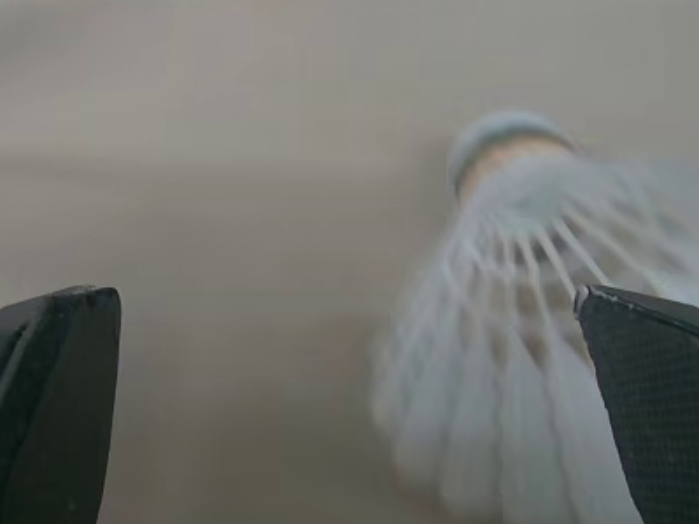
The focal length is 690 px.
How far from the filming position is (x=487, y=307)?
139 millimetres

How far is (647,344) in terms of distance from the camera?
0.289ft

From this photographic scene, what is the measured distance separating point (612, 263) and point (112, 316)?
9.4 cm

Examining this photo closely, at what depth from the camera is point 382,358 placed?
13.3 centimetres

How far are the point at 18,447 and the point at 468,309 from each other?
0.10 metres

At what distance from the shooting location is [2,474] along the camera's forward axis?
58mm

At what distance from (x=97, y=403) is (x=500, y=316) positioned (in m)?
0.08

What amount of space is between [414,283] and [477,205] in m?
0.03

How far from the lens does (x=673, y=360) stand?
0.08 m

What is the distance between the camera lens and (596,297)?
101mm

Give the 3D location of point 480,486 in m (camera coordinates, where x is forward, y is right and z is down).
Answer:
(0.112, 0.021, 0.035)

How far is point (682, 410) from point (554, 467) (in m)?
0.04

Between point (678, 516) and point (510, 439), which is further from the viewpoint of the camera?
point (510, 439)

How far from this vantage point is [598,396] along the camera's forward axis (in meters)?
0.12

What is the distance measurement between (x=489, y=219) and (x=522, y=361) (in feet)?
0.12

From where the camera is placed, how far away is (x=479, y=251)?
0.15 metres

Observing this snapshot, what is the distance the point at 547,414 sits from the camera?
0.394ft

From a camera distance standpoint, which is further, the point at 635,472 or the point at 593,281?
the point at 593,281

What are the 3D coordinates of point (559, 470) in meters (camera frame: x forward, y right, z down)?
(0.112, 0.033, 0.033)

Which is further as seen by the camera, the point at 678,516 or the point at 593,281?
the point at 593,281

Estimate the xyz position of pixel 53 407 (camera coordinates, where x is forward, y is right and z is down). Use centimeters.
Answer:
(6.8, -3.0, 1.5)
